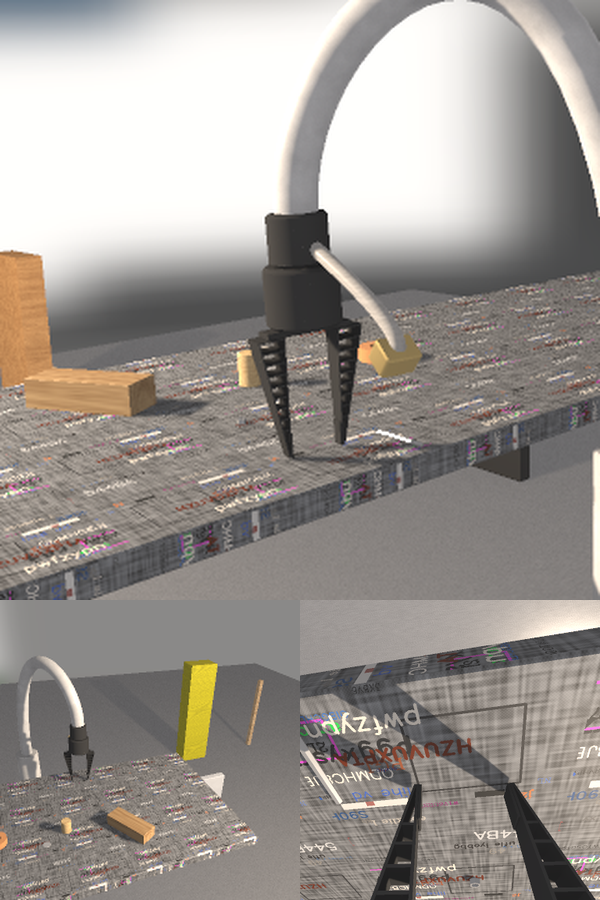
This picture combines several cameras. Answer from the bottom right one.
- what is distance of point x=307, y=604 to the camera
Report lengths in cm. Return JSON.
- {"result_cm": 86.3}
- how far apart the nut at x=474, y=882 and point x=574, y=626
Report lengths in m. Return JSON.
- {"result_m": 1.022}
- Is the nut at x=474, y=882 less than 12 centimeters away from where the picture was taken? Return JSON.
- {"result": false}
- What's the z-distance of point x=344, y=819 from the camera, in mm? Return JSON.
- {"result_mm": 180}
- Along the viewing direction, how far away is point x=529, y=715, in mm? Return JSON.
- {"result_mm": 127}
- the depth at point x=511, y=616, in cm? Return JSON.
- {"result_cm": 91.9}
